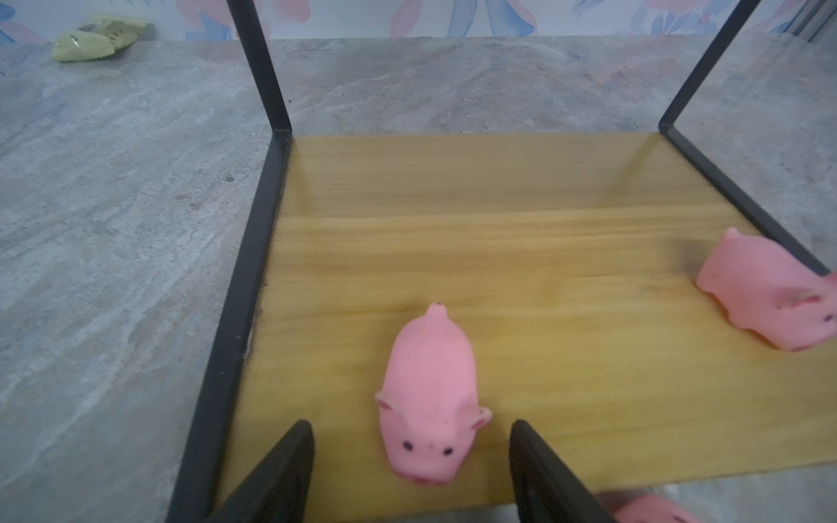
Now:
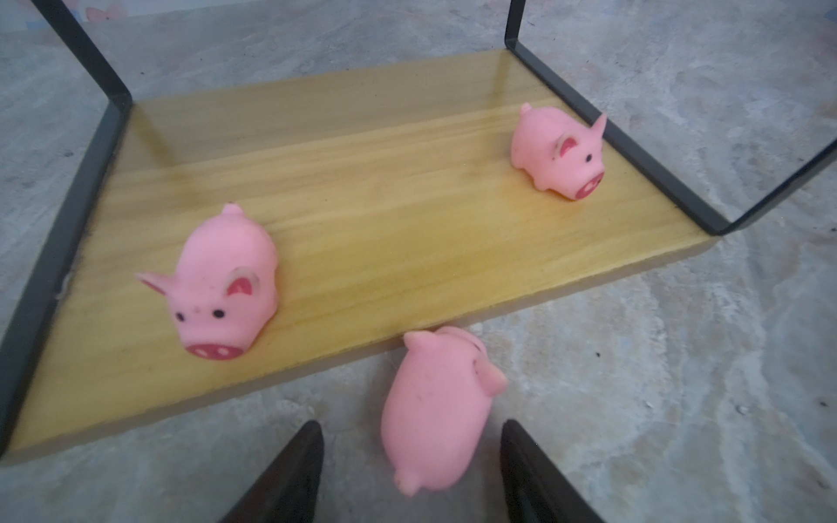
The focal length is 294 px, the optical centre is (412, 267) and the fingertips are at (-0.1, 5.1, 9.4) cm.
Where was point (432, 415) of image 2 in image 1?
out of view
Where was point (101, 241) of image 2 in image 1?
[277, 294]
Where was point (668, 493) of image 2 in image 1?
out of view
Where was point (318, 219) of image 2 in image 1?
[489, 313]
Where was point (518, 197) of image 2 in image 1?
[711, 329]
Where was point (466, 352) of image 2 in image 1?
out of view
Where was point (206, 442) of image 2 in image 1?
out of view
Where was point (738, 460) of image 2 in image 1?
out of view
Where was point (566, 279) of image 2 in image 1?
[793, 460]
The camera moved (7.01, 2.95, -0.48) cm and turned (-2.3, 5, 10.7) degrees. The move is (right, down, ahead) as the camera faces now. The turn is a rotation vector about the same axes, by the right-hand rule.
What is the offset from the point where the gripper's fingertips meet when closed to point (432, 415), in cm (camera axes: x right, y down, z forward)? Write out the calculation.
Same point in image 1: out of view, so can't triangulate
Depth by eye ≈ 8.2 cm
Right of the camera ≈ 0.6 cm
Down from the camera ≈ 3.9 cm
Offset = (right, down, depth) − fingertips = (0.6, 3.9, 8.2) − (-0.1, 5.1, 9.4) = (0.7, -1.2, -1.2) cm
If I closed now, would that point be between the fingertips? maybe
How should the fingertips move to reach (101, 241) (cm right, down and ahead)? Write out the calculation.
Same point in image 1: (277, 294)
Lens distortion: small
Corrected for the turn = (277, 294) rotated by (2.3, -5, -10.7) degrees = (252, 311)
Shift in x = 252 − 101 = 151 px
Pixels from centre = 252 − 412 = -160 px
Depth = (focal length × move right − pixels from centre × move ahead) ÷ shift = (294 × 7.01 − (-160) × (-0.48)) ÷ 151 = (2060.94 − 76.8) ÷ 151 = 1984.14 ÷ 151 = 13.1 cm
Right of the camera = (x − centre x) × depth ÷ focal length = (101 − 412) × 13.1 ÷ 294 = -13.9 cm
Down from the camera = (y − centre y) × depth ÷ focal length = (241 − 267) × 13.1 ÷ 294 = -1.2 cm
Offset = (right, down, depth) − fingertips = (-13.9, -1.2, 13.1) − (-0.1, 5.1, 9.4) = (-13.8, -6.3, 3.7) cm
If I closed now, would that point be between the fingertips? no
